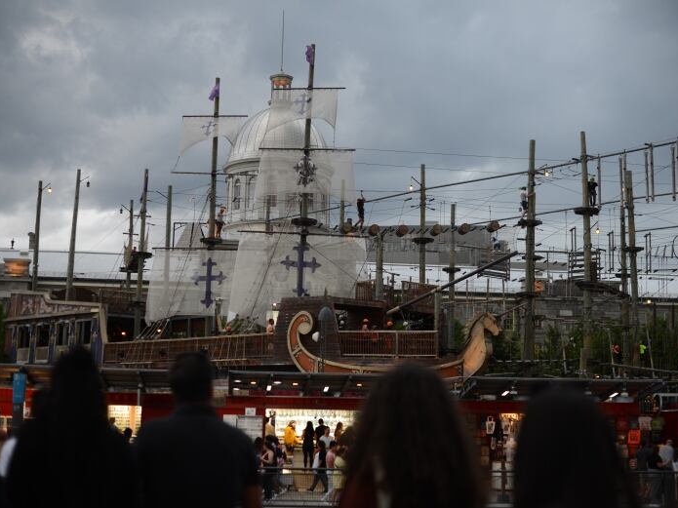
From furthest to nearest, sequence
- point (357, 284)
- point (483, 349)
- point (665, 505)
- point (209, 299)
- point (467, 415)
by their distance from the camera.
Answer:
1. point (209, 299)
2. point (357, 284)
3. point (483, 349)
4. point (467, 415)
5. point (665, 505)

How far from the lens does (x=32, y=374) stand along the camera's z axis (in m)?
33.7

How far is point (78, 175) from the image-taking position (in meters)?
68.6

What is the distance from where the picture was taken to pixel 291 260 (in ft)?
182

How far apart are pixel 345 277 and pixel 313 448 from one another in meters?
25.4

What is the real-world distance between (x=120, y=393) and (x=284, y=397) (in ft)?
16.9

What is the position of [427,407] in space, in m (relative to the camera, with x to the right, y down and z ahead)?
(0.39, 0.68, 4.91)

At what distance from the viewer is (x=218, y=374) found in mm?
32911

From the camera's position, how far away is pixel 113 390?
113ft

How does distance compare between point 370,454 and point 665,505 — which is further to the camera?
point 665,505

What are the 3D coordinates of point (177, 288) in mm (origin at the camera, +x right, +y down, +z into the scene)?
(-9165, 1932, 62370)

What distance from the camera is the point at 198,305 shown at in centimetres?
6229

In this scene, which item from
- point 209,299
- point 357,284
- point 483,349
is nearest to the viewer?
point 483,349

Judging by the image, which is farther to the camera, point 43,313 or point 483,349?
point 43,313

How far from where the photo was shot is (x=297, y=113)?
206ft

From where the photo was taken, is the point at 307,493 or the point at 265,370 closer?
the point at 307,493

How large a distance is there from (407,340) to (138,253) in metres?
28.3

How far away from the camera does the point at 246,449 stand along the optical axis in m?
6.05

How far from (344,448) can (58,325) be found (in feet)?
117

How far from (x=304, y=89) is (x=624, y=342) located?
22.5 metres

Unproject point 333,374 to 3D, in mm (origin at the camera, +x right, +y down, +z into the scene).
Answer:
(-169, 3497, 31890)

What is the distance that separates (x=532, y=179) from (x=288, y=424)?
14.4 meters

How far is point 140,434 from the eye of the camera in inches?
232
